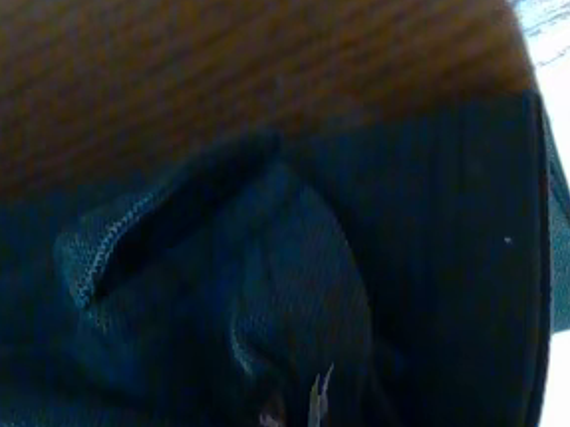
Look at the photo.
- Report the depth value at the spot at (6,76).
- Its depth is about 14.4 cm.
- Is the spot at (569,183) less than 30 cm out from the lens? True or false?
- True
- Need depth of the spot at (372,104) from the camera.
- Its depth is about 14.7 cm.
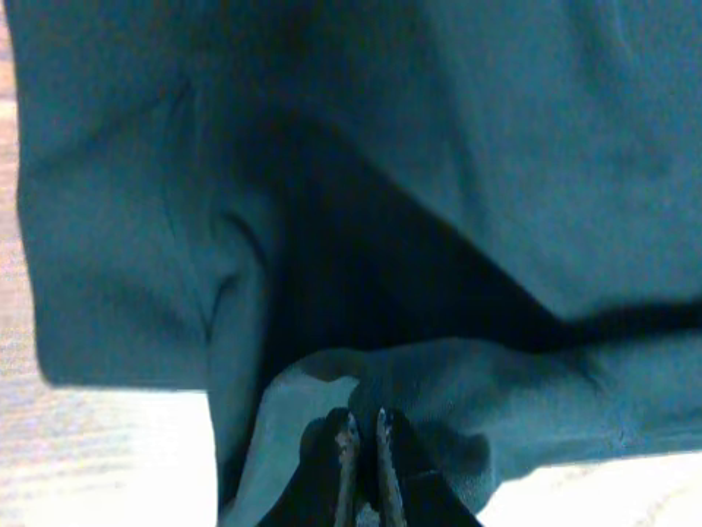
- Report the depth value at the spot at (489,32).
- Its depth is about 21.1 cm.
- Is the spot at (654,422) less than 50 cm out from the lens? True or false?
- True
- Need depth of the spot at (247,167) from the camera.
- Its depth is about 20.5 cm.
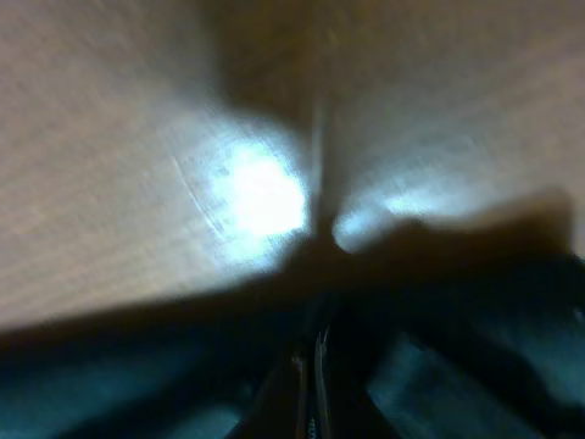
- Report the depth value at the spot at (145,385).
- Its depth is about 13.4 cm.
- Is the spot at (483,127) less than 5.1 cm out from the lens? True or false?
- False
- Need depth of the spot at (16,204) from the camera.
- Its depth is about 11.2 cm.
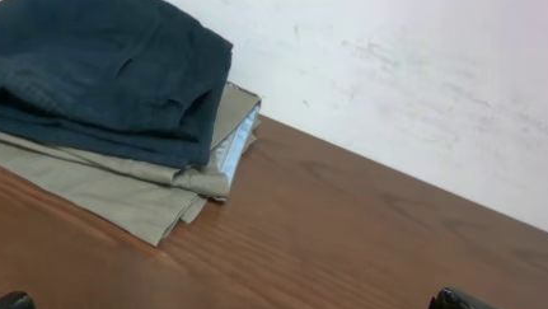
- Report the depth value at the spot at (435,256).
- Its depth is about 48.1 cm.
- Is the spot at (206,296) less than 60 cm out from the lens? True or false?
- True
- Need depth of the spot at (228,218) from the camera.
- Its depth is about 39.1 cm.
